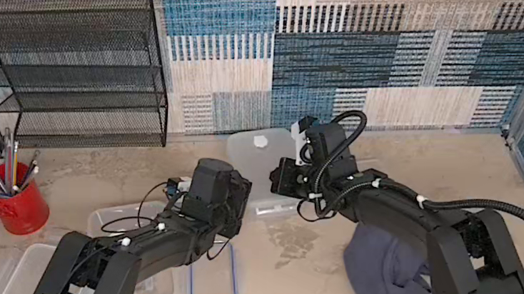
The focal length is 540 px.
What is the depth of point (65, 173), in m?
1.171
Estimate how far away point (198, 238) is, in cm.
77.5
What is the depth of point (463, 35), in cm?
107.8
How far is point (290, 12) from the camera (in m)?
1.033
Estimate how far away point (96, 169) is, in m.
1.174
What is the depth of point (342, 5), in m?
1.027
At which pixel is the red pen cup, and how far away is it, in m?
(21, 205), 1.012 m
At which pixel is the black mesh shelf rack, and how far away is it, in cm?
(68, 60), 110.4 cm
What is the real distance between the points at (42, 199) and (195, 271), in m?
0.371
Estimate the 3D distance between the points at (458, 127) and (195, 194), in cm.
74.9
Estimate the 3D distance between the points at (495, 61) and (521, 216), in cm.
68.7
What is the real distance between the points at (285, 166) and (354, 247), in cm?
22.2
